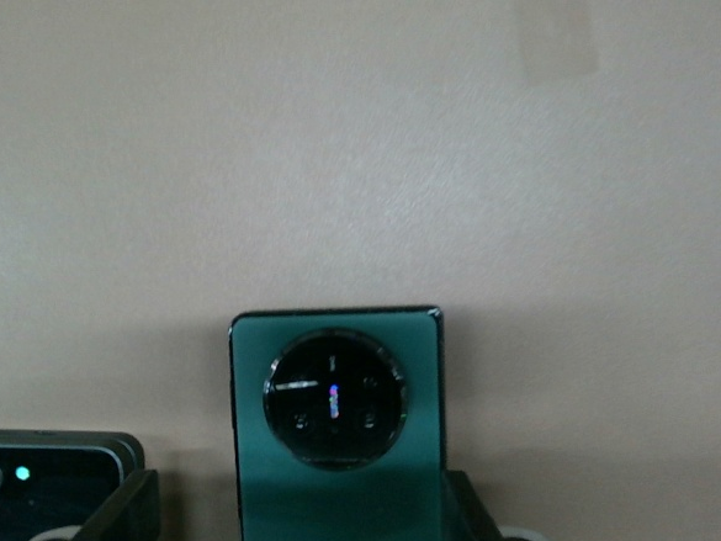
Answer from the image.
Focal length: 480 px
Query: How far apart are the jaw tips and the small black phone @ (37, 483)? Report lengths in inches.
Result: 3
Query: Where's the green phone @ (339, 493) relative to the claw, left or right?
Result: right
